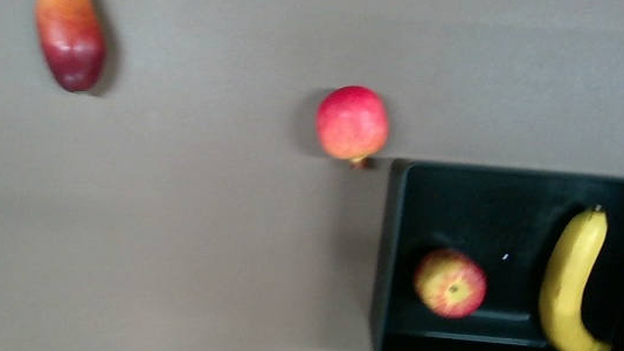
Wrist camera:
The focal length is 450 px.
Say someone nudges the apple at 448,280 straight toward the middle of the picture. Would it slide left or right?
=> left
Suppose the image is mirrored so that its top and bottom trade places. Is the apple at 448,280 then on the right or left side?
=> right
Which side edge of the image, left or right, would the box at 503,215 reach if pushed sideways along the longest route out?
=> left
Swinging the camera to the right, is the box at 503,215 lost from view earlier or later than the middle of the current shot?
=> later
